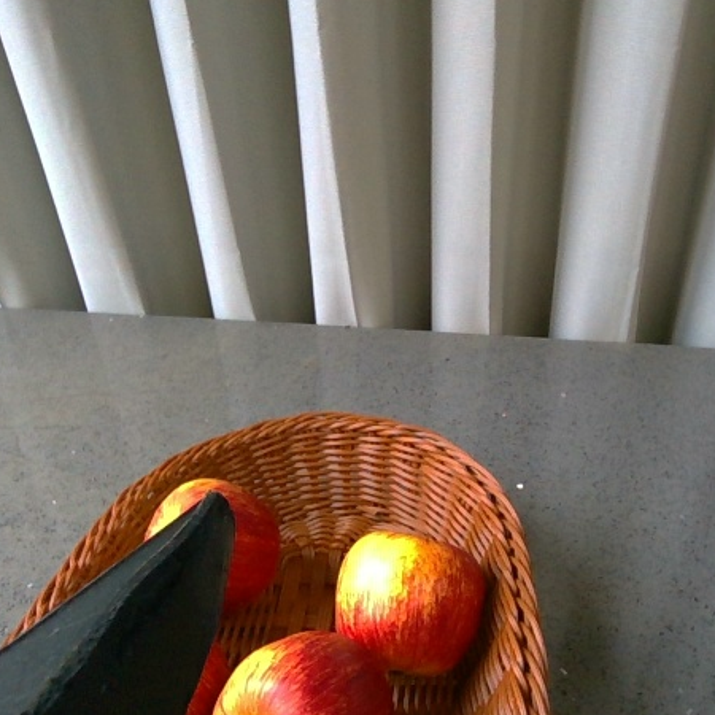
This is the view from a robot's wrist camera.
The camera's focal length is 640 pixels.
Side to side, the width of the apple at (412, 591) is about 3 inches.
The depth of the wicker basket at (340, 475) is 17 inches.
